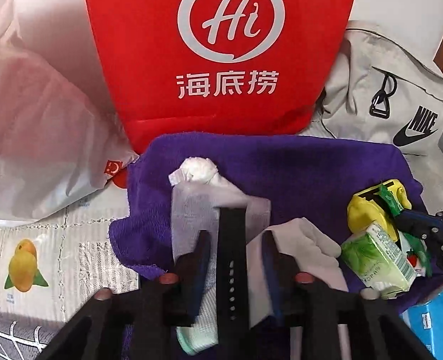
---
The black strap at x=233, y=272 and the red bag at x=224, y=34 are 7 inches apart.
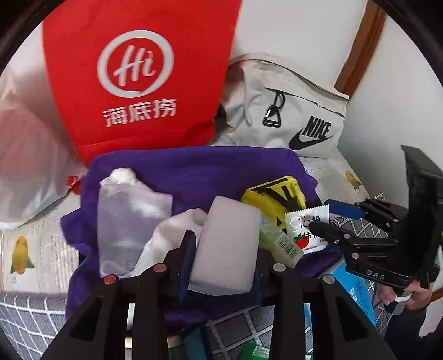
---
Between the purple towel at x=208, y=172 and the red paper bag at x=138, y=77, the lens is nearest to the red paper bag.
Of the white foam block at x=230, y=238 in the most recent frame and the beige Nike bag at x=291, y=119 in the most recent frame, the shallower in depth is the white foam block.
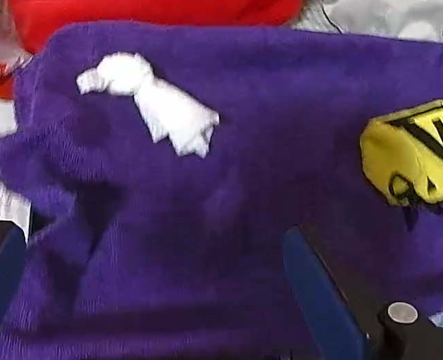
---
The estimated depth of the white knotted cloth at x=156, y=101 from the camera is 10 inches.
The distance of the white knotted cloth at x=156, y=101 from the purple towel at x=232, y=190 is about 3 inches.
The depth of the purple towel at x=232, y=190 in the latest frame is 10 inches.
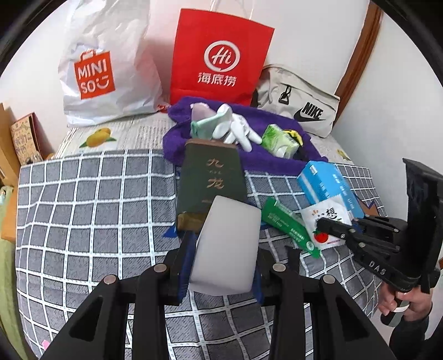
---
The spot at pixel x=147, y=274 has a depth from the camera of 3 inches.
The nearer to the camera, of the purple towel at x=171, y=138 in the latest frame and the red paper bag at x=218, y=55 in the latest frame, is the purple towel.
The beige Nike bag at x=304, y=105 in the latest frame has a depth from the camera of 17 inches.
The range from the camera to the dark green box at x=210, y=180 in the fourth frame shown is 8 inches.
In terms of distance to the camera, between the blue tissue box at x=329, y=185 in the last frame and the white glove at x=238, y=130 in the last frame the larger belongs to the white glove.
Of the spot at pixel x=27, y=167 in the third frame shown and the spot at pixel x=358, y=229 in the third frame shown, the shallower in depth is the spot at pixel x=27, y=167 in the third frame shown.
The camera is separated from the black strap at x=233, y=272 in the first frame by 4 inches.
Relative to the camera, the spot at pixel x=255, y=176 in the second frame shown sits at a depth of 11 inches.
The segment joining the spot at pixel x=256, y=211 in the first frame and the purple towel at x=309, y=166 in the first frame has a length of 4 inches.
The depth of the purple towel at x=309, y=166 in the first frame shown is 9 inches.
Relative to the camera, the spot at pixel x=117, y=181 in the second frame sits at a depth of 7 inches.
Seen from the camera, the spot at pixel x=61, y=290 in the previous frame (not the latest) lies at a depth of 7 inches.
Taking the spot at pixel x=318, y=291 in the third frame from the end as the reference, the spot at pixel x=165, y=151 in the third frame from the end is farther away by 6 inches.
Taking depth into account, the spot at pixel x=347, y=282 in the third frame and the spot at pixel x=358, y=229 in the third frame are 7 inches apart.
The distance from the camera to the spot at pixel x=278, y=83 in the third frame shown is 12 inches.
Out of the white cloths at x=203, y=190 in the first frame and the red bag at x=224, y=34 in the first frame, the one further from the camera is the white cloths.
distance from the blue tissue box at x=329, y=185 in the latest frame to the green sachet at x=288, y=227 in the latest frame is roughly 4 inches
